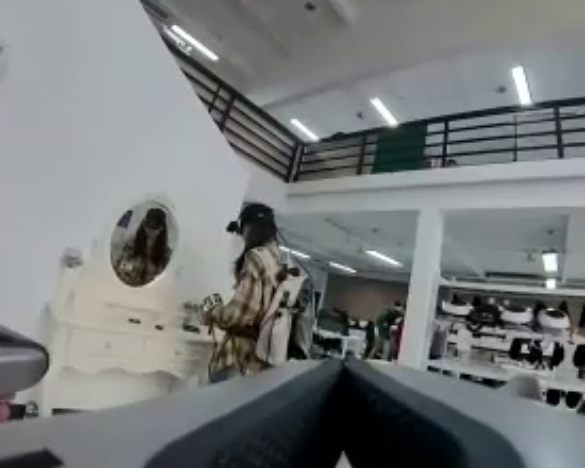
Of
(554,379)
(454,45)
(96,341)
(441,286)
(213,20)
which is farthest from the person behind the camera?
(213,20)

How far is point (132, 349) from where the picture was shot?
1.738 m

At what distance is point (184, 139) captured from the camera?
7.424 ft

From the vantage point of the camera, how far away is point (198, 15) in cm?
631.7

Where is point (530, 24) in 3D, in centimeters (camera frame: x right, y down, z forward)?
(311.9, -282.2, 304.4)

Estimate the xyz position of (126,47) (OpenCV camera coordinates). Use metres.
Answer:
(-1.152, -1.208, 1.885)

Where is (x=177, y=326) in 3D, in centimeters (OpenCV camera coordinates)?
(-75.2, 60.1, 206.2)

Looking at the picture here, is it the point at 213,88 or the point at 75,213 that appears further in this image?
the point at 213,88

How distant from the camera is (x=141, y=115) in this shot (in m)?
2.028

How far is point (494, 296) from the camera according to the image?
299.4 cm

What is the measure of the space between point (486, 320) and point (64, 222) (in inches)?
135.74

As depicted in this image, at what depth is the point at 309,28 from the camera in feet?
19.334

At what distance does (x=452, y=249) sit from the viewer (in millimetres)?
5191

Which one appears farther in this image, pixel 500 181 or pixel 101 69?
pixel 500 181

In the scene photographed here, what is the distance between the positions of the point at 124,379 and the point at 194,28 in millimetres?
7424

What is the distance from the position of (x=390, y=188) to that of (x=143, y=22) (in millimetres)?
3050

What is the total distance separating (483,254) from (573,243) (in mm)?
1929

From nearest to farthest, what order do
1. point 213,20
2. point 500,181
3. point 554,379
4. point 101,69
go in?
point 101,69 < point 554,379 < point 500,181 < point 213,20

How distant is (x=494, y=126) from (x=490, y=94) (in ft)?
8.102

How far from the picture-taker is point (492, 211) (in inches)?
115.74

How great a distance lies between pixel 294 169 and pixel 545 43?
430.1 centimetres

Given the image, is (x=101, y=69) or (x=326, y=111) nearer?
(x=101, y=69)

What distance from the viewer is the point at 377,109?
655.8 cm
